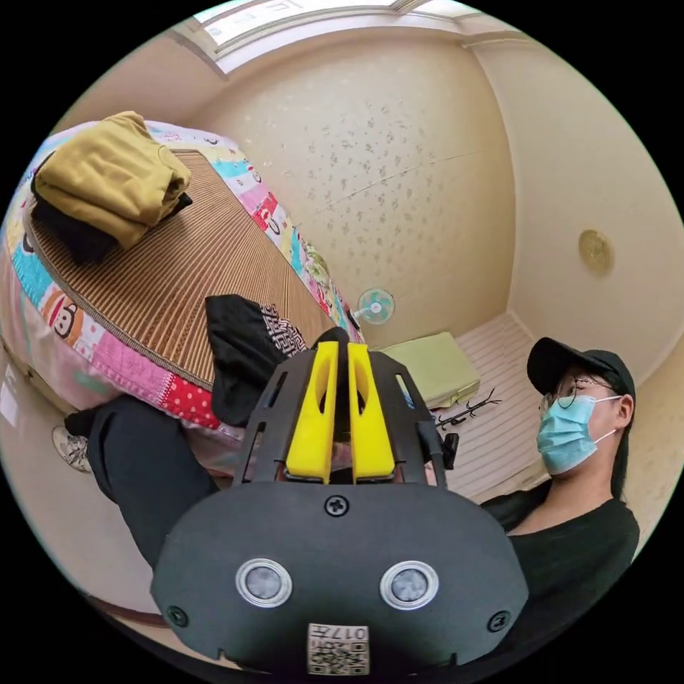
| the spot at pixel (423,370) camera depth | 292.0 centimetres |
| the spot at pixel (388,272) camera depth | 234.4 centimetres |
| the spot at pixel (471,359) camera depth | 304.5 centimetres |
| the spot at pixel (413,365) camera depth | 298.7 centimetres |
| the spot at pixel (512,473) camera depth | 190.1 centimetres |
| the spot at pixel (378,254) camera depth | 217.1 centimetres |
